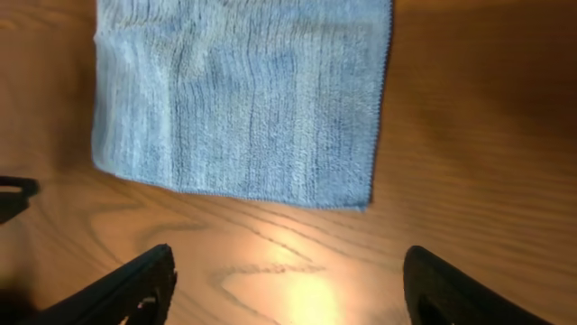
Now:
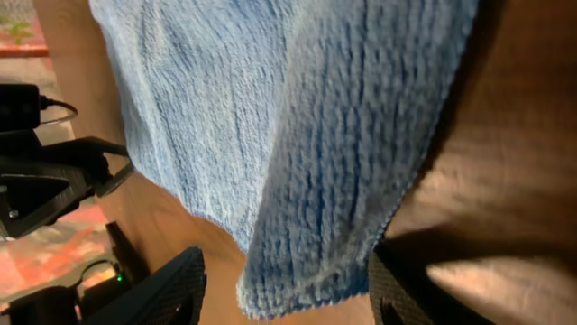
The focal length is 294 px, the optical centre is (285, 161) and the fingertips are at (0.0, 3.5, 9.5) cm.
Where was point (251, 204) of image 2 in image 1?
[252, 169]
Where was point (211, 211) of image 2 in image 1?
[203, 185]
